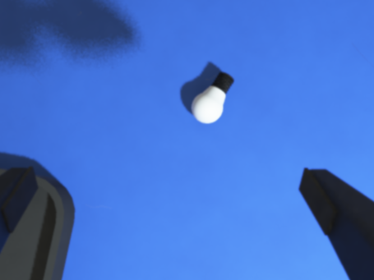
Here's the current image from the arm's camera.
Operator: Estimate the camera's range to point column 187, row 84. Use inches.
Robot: 10.2 inches
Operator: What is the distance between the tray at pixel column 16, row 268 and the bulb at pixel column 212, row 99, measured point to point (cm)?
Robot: 19.8 centimeters
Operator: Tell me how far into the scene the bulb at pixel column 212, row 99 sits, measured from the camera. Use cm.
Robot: 23.3 centimeters
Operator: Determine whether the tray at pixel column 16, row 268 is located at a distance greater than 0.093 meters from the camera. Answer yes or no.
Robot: Yes
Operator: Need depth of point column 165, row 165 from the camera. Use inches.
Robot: 9.7 inches
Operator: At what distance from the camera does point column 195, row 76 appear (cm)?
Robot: 25.9 centimeters
